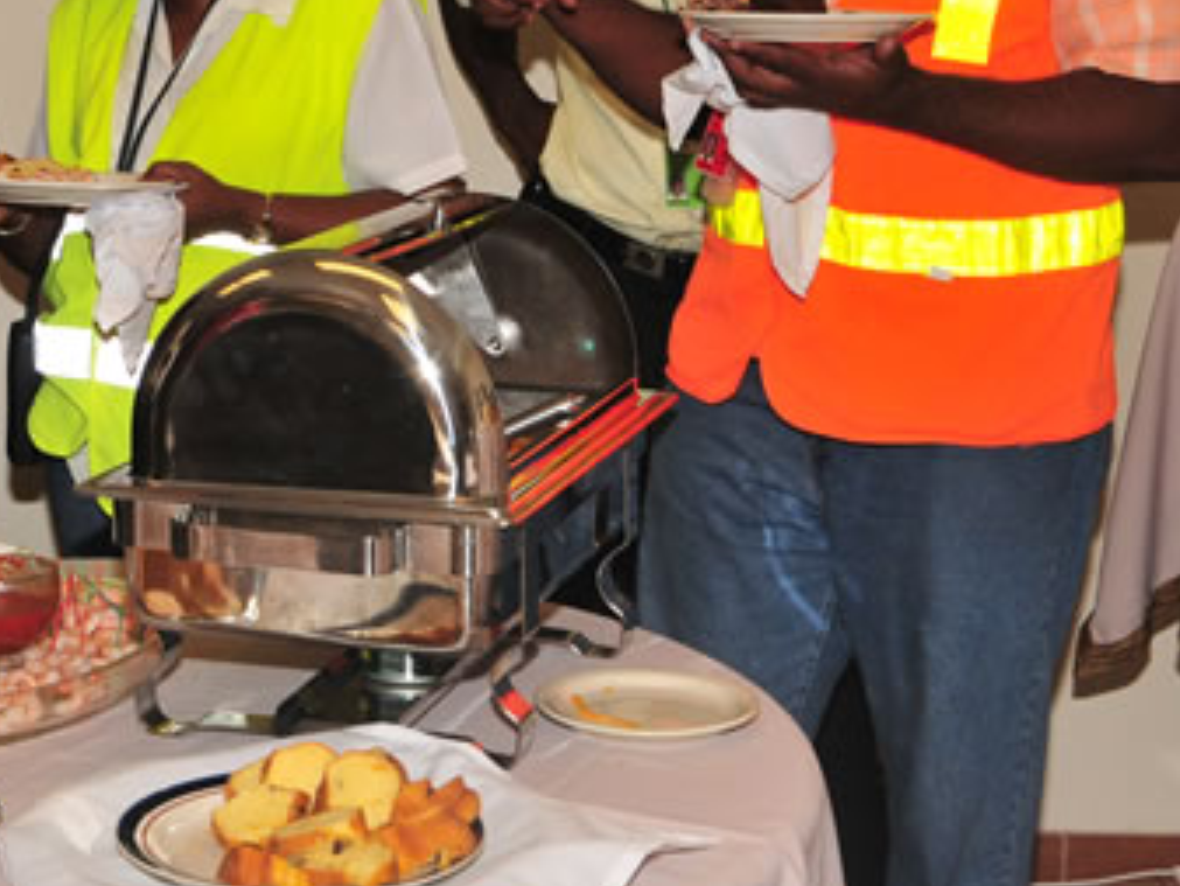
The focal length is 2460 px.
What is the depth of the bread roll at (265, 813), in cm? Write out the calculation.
Opposite edges: (214, 831), (306, 803)
Real span ~ 7.0 cm
Span in pixels = sqrt((306 - 214)**2 + (831 - 803)**2) = 96 px
Distance = focal length * real span / span in pixels = 2460 * 7.0 / 96 = 179.4 cm
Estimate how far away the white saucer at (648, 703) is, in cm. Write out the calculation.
Opposite edges: (536, 701), (760, 707)
Real span ~ 20.0 cm
Span in pixels = sqrt((760 - 536)**2 + (707 - 701)**2) = 224 px
Distance = focal length * real span / span in pixels = 2460 * 20.0 / 224 = 219.6 cm
